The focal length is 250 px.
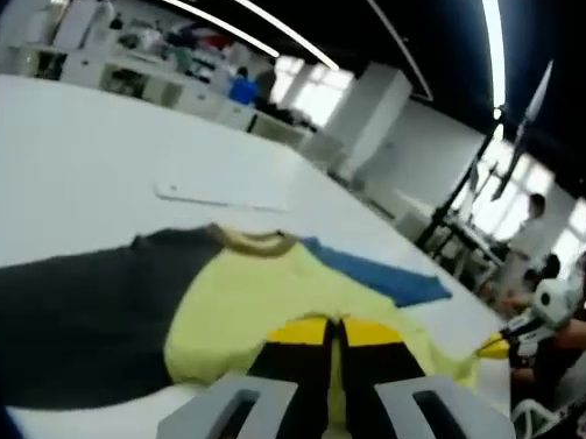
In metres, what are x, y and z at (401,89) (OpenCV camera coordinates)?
(1.917, -2.423, 3.781)

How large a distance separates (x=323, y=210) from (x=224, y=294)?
16.57 inches

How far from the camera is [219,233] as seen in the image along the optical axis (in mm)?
301

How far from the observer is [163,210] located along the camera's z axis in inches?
11.65

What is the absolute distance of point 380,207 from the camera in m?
4.458

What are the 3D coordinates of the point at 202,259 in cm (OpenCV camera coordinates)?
(-10.0, 4.3, 25.4)

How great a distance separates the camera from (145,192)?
0.991 ft

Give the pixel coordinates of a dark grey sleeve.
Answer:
(78, 312)

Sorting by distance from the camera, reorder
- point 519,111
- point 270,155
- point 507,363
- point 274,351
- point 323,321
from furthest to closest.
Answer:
point 519,111
point 270,155
point 507,363
point 323,321
point 274,351

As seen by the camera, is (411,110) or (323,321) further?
(411,110)

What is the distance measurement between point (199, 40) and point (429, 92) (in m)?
5.146

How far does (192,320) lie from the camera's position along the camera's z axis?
0.598ft

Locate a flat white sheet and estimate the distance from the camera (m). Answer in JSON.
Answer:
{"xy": [224, 190], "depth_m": 0.432}

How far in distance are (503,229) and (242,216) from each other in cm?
457.3

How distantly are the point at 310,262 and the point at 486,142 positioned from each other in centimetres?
95.1

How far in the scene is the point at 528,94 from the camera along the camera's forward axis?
1773 mm

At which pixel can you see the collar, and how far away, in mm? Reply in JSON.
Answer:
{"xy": [259, 242], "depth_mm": 331}

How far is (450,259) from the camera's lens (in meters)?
1.942

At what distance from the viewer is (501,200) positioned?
124.20 inches

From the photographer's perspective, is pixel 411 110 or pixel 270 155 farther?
pixel 411 110
